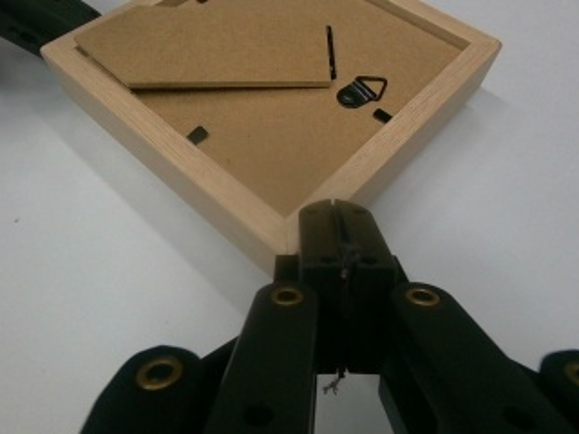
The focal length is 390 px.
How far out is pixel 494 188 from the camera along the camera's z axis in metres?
0.149

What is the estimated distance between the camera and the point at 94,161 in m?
0.152

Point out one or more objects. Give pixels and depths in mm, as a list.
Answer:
- small black hanging hook (362, 93): 134 mm
- fold-out stand panel (219, 47): 139 mm

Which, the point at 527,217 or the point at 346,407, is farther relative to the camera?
the point at 527,217

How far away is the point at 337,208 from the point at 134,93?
0.282 feet

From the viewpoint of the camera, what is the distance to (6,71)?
6.93 inches

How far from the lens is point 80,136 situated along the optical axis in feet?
0.519

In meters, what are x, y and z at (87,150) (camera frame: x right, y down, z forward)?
(-0.079, -0.026, 0.155)

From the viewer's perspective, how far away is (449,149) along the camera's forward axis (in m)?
0.158

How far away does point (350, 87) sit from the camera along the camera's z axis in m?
0.135

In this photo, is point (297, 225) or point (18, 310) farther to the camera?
point (18, 310)

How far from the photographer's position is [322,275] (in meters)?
0.073

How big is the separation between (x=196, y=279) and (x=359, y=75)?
9.0cm

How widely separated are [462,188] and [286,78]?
77 mm

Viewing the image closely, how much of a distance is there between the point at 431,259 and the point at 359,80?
67 mm

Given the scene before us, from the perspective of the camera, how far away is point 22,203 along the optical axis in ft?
0.467

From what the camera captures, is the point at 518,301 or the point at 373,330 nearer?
the point at 373,330

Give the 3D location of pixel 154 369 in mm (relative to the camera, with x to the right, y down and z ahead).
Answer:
(-20, 23, 58)
